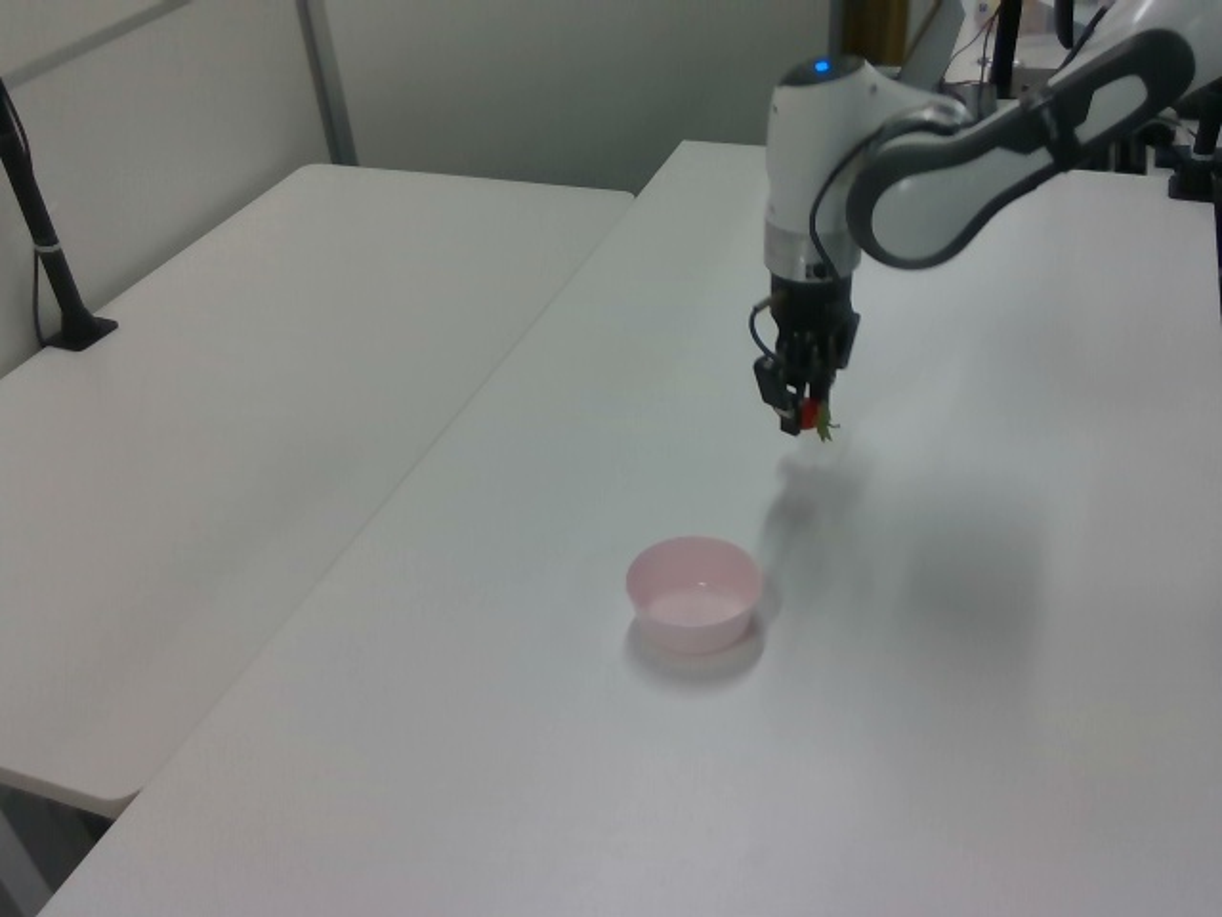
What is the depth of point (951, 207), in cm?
86.8
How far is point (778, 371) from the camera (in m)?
1.068
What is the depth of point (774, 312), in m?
1.078
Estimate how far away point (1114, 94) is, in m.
0.817
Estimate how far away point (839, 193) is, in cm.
97.9
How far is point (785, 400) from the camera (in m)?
1.098
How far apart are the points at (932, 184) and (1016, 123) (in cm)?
7.0
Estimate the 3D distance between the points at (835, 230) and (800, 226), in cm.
3.0
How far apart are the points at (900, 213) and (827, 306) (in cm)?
18.0
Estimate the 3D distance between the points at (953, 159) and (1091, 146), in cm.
9.6
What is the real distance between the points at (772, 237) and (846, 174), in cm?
8.9
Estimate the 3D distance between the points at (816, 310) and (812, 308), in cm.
0.4
